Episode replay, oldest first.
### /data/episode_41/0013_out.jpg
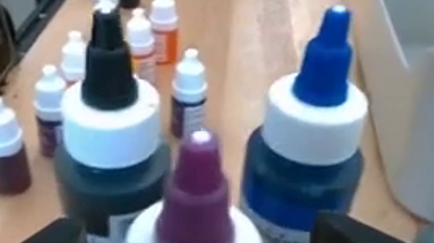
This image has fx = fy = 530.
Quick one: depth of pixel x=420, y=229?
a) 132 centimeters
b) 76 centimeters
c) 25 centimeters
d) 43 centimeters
c
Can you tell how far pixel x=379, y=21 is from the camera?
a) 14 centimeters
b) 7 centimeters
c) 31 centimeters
c
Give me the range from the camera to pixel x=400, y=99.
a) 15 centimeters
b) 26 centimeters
b
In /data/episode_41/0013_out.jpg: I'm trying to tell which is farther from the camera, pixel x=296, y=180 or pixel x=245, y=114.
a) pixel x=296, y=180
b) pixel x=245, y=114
b
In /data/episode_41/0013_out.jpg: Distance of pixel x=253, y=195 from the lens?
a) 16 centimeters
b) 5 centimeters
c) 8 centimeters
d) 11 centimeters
a
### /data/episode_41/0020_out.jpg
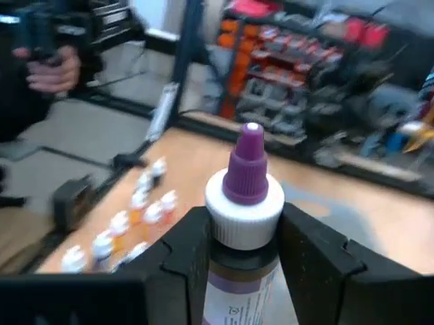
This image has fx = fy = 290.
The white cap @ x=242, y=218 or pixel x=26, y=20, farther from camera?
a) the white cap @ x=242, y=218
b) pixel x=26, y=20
b
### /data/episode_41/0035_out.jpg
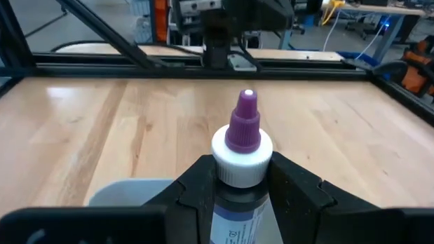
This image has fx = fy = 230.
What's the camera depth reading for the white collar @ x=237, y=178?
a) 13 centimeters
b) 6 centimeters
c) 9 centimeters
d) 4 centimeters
c
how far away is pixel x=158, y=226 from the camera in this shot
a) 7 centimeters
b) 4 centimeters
b
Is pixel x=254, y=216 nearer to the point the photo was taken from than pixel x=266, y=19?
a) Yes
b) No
a
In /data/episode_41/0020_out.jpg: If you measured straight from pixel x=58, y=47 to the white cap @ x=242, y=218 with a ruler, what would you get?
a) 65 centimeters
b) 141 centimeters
a
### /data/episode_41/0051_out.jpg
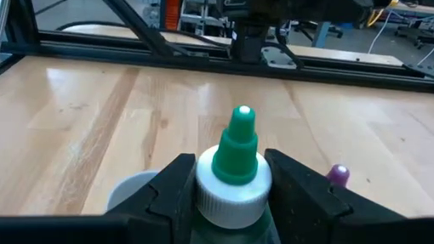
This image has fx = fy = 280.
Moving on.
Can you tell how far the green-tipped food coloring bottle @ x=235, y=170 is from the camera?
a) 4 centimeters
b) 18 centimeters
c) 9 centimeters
c
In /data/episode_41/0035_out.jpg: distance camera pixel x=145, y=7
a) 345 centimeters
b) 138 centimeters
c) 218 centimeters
c
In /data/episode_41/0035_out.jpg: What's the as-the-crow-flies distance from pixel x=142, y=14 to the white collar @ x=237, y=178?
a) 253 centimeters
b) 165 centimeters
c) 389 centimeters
a
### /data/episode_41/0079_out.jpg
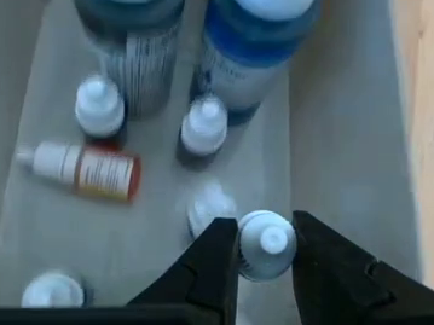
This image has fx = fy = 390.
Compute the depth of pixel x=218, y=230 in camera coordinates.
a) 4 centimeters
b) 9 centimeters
b
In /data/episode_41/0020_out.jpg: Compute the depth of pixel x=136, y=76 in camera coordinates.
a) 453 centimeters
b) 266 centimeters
a
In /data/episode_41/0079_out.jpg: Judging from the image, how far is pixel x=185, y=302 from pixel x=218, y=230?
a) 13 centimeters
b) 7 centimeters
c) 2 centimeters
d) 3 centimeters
d
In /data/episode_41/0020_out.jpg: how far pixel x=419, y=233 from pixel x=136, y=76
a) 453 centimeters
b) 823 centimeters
a
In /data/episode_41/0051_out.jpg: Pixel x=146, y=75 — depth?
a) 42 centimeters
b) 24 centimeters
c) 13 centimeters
a
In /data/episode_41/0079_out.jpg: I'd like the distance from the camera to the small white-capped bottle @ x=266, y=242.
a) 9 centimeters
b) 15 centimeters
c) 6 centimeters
a
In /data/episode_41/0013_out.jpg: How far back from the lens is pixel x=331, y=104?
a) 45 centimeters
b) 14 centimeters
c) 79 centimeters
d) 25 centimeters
b
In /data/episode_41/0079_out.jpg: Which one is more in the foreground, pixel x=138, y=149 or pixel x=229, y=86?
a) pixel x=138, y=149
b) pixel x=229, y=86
b
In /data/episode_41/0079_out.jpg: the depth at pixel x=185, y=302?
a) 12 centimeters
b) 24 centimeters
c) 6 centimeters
c
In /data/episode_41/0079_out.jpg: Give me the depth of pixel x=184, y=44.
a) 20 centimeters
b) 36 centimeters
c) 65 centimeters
a
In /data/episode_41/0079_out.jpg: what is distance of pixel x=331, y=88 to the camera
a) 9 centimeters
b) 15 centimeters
b
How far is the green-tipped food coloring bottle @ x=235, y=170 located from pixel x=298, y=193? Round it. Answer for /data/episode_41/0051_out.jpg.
2 centimeters
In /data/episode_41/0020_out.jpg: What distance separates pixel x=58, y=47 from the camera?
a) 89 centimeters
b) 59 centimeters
b
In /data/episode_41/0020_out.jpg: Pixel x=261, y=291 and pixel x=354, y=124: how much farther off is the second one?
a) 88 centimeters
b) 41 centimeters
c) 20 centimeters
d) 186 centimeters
b
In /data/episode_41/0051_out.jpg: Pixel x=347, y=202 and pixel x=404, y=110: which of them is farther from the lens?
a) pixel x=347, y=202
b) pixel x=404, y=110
b
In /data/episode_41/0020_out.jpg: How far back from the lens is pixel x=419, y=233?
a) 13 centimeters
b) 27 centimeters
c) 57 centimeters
c
